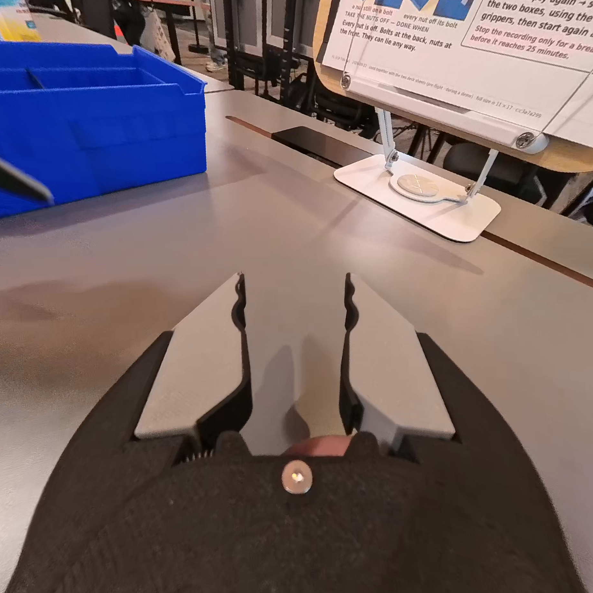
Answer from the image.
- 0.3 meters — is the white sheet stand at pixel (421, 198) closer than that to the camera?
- No
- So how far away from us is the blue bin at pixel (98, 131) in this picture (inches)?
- About 10.4 inches
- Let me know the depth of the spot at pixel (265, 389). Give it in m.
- About 0.179 meters
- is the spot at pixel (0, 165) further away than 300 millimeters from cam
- No
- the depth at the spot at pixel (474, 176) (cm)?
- About 131.2 centimeters
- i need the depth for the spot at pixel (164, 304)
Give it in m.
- About 0.217 meters
